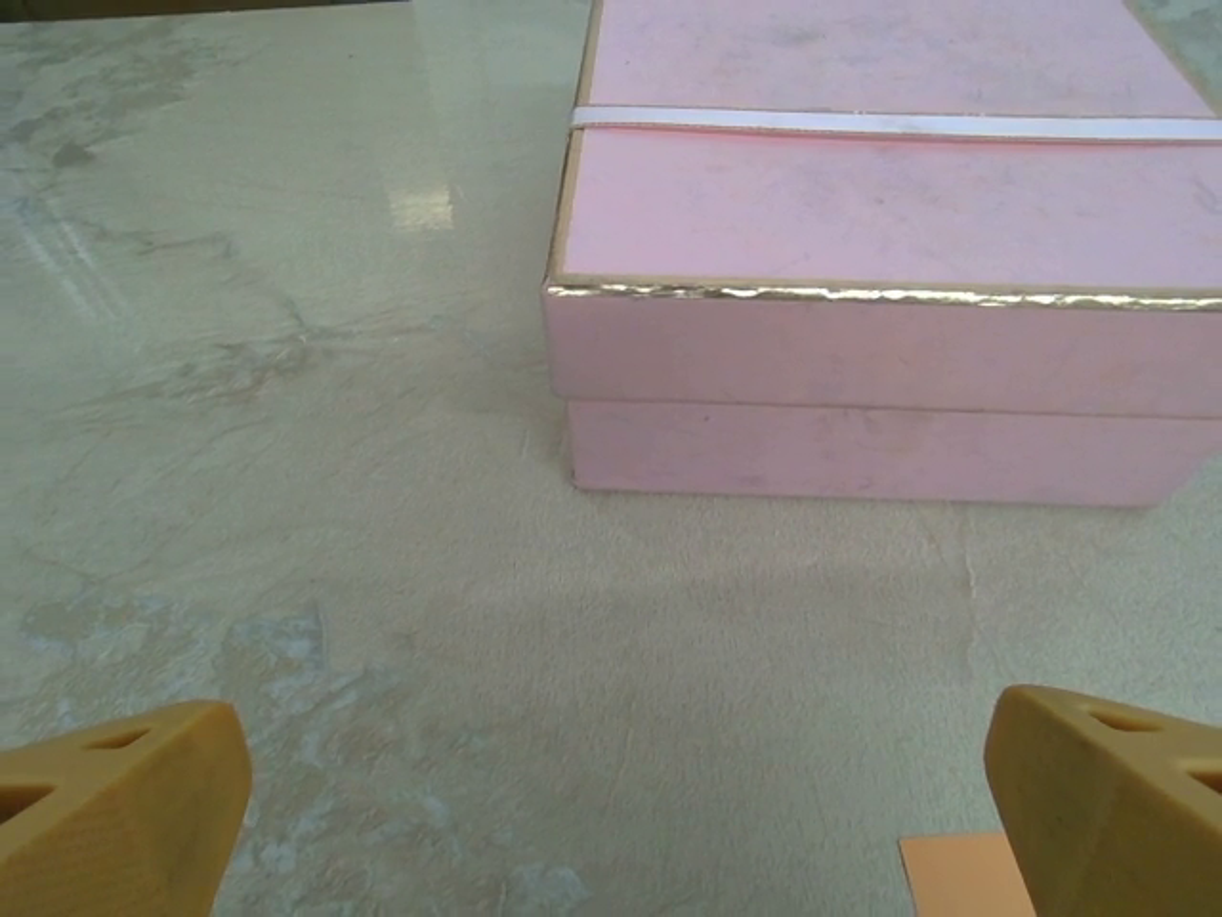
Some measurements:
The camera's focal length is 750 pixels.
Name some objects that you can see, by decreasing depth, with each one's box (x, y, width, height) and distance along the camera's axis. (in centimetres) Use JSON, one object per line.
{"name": "pink box", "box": [544, 0, 678, 506], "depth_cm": 14.3}
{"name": "orange paper", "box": [899, 833, 136, 84], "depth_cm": 13.8}

